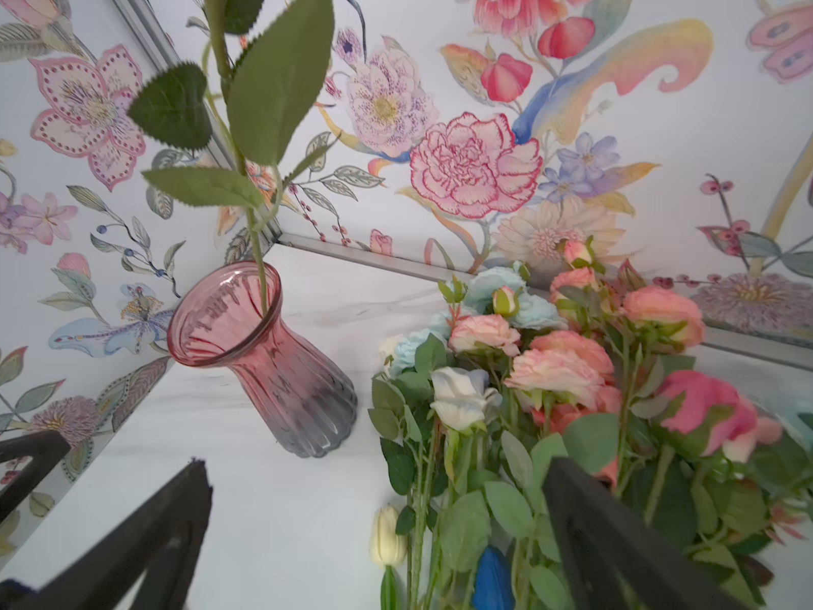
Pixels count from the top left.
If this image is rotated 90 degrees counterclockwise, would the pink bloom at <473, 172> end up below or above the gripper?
above

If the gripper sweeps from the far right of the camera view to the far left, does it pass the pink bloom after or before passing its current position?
before

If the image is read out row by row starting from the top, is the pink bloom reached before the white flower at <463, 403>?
yes

